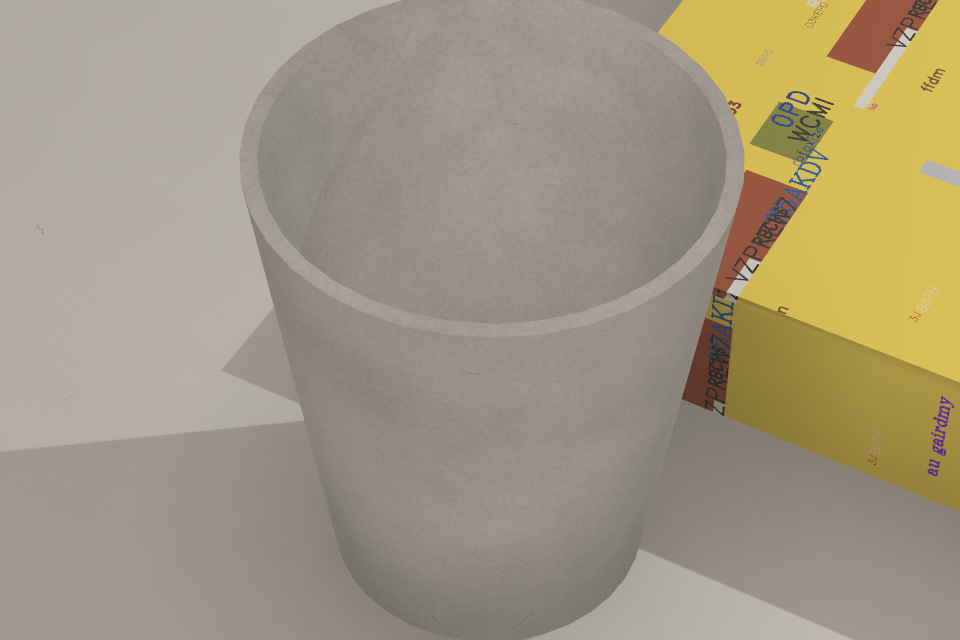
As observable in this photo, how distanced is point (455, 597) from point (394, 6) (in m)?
0.106

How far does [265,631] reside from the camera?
0.520 metres

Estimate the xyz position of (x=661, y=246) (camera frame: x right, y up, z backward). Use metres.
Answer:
(0.033, 0.013, -0.505)

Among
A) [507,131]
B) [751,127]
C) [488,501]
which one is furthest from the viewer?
[751,127]

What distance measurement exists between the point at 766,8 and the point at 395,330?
17.7 centimetres

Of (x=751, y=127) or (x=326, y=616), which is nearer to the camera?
(x=326, y=616)

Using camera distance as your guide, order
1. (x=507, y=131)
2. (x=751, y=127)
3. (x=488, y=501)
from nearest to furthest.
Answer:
1. (x=488, y=501)
2. (x=507, y=131)
3. (x=751, y=127)

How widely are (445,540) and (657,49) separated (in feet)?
0.304

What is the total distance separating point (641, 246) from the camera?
0.511m

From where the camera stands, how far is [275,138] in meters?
0.480

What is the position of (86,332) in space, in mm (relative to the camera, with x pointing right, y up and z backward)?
(-80, -3, -571)

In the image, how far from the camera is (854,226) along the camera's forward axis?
0.546 meters

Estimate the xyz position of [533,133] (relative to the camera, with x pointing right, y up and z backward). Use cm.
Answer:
(1.0, 3.4, -51.2)

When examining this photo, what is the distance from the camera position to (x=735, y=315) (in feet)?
1.755

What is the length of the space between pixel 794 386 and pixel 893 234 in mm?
35

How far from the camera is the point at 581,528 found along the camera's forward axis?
0.494 meters

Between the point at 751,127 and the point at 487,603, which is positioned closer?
the point at 487,603

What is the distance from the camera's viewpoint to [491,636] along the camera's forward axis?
517mm

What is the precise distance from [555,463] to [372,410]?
0.032 meters

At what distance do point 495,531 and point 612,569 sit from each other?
0.124 feet

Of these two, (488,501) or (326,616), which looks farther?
(326,616)

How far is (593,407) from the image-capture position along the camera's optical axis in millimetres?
463

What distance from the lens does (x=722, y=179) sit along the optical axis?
469 millimetres
